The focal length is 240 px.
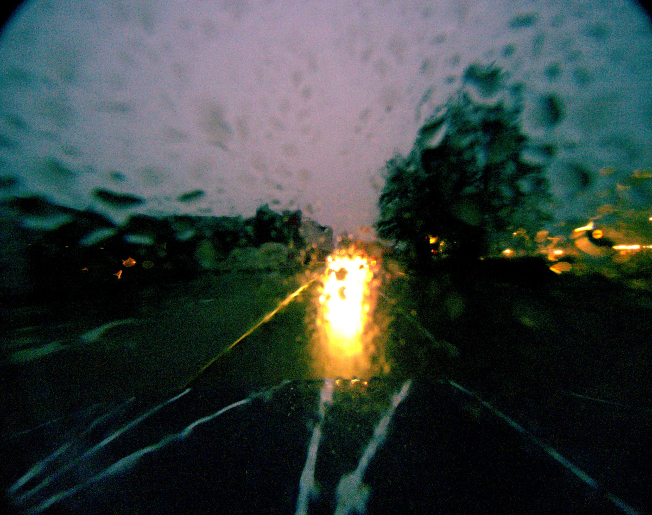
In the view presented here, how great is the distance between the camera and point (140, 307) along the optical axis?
27.3 feet

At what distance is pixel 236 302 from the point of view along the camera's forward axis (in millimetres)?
8674

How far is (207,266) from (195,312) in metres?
25.6

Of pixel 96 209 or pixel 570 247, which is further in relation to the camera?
pixel 570 247

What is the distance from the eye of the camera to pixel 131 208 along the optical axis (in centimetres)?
3544

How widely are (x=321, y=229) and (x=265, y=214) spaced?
2277 cm

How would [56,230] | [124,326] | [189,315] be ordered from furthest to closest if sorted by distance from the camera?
[56,230] > [189,315] > [124,326]

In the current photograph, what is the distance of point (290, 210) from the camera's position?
24.8 meters

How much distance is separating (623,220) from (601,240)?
4098 centimetres

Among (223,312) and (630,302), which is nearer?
(223,312)

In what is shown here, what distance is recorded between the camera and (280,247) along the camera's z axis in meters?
34.1

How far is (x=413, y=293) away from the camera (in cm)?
1080

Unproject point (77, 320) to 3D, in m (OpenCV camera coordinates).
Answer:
(-6.69, 1.71, 6.49)

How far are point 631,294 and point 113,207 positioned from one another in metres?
47.2

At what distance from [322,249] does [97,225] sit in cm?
4532

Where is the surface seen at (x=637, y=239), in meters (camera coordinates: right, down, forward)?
(23.80, -1.39, 17.71)

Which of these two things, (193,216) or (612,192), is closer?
(612,192)

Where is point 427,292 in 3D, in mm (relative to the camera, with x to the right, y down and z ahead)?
(4920, 1679, 11409)

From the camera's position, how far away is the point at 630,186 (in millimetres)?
18539

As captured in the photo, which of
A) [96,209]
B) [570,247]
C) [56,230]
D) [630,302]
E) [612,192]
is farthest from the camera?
[570,247]

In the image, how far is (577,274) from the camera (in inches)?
635

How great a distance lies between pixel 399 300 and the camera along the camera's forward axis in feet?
29.4

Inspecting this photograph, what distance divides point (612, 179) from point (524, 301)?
67.7 ft
